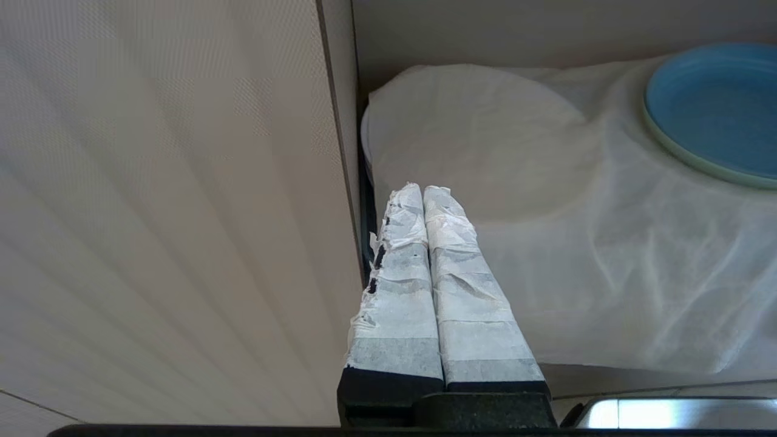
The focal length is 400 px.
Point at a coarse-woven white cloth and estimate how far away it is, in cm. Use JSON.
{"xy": [629, 243], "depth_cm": 34.8}
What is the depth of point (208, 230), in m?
0.24
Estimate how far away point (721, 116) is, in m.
0.42
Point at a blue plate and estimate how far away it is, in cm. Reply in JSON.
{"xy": [711, 94], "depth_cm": 43.9}
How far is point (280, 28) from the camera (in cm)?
15.4
